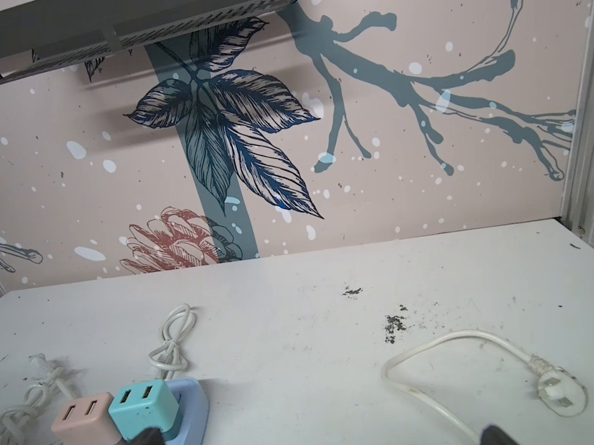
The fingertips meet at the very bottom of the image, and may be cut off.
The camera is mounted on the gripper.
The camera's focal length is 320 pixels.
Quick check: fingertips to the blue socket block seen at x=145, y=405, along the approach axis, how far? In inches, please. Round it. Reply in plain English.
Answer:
Moving straight along its axis, the tool tip reaches the level of the blue socket block seen at x=145, y=405 after 5 in.
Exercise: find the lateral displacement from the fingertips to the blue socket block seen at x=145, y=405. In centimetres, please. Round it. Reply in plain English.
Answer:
Lining my fingers up with the blue socket block seen at x=145, y=405 takes a sideways move of 14 cm to the left.
